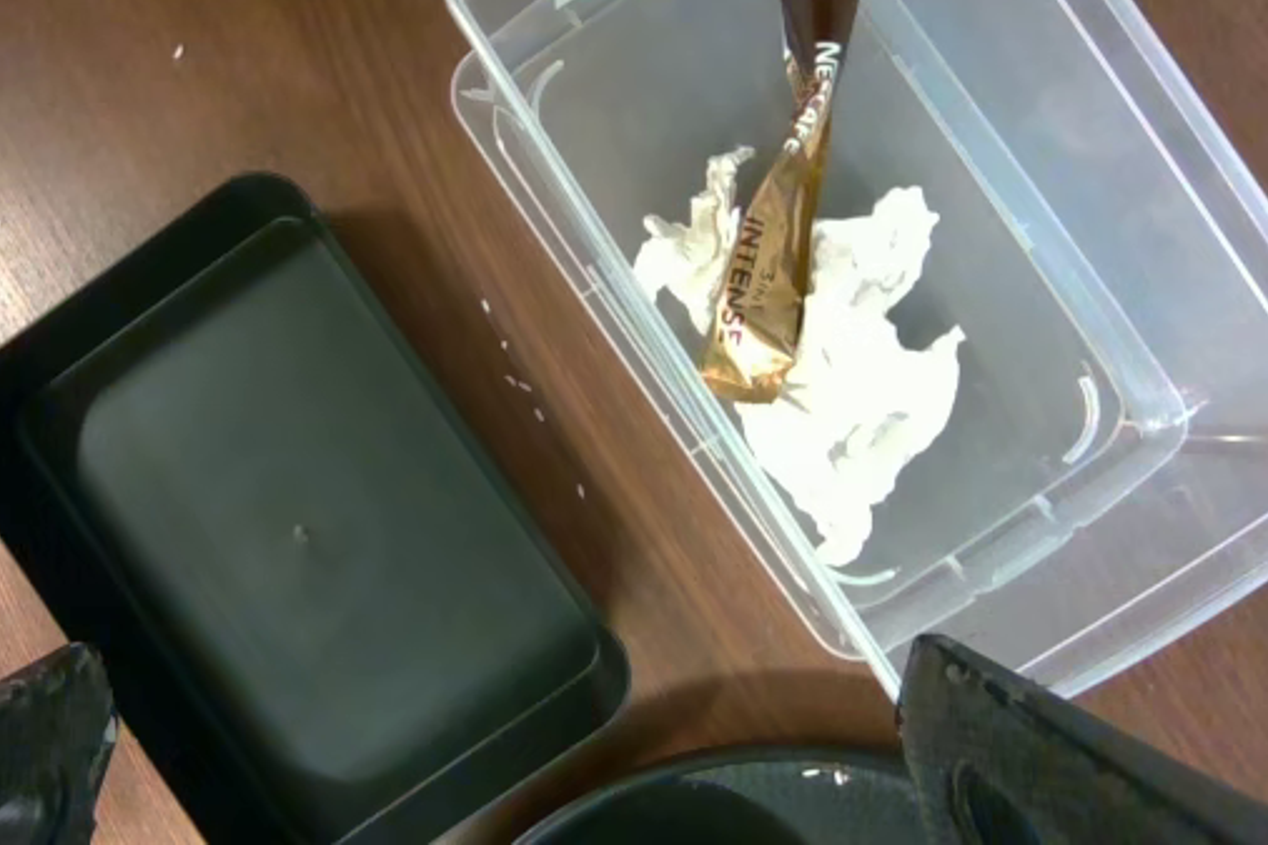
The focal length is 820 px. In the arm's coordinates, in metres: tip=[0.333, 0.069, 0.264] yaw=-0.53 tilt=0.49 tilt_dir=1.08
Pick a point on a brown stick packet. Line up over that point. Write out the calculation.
Brown stick packet: at (775, 219)
Where the gripper would land: (521, 492)
Gap right in the picture ≈ 0.103 m
Gap up in the picture ≈ 0.116 m
Picture right, in the arm's axes = (cos(yaw), sin(yaw)) = (cos(-0.53), sin(-0.53)) = (0.863, -0.506)
Picture up, in the arm's axes = (-sin(yaw), cos(yaw)) = (0.506, 0.863)
Move = gap right × picture right + gap up × picture up = 0.103 × (0.863, -0.506) + 0.116 × (0.506, 0.863) = (0.148, 0.048) m
Goal = tip + move = (0.333, 0.069) + (0.148, 0.048) = (0.481, 0.117) m
Length of the move = √(0.148² + 0.048²) = 0.156 m
Lined up to begin with (within 0.02 m)? 0.156 ≥ 0.02, so no
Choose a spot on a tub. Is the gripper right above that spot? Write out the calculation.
Tub: at (1113, 394)
Where the gripper would land: (521, 492)
Gap right in the picture ≈ 0.261 m
Gap up in the picture ≈ 0.046 m
Picture right, in the arm's axes = (cos(yaw), sin(yaw)) = (cos(-0.53), sin(-0.53)) = (0.863, -0.506)
Picture up, in the arm's axes = (-sin(yaw), cos(yaw)) = (0.506, 0.863)
Move = gap right × picture right + gap up × picture up = 0.261 × (0.863, -0.506) + 0.046 × (0.506, 0.863) = (0.249, -0.092) m
Goal = tip + move = (0.333, 0.069) + (0.249, -0.092) = (0.582, -0.023) m
Length of the move = √(0.249² + (-0.092)²) = 0.265 m
Lined up (within 0.02 m)? 0.265 ≥ 0.02, so no
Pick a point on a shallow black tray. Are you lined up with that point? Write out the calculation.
Shallow black tray: at (311, 545)
Where the gripper would land: (521, 492)
Gap right in the picture ≈ -0.095 m
Gap up in the picture ≈ -0.026 m
Picture right, in the arm's axes = (cos(yaw), sin(yaw)) = (cos(-0.53), sin(-0.53)) = (0.863, -0.506)
Picture up, in the arm's axes = (-sin(yaw), cos(yaw)) = (0.506, 0.863)
Move = gap right × picture right + gap up × picture up = -0.095 × (0.863, -0.506) + (-0.026) × (0.506, 0.863) = (-0.095, 0.026) m
Goal = tip + move = (0.333, 0.069) + (-0.095, 0.026) = (0.238, 0.095) m
Length of the move = √((-0.095)² + 0.026²) = 0.098 m
Lined up (within 0.02 m)? 0.098 ≥ 0.02, so no
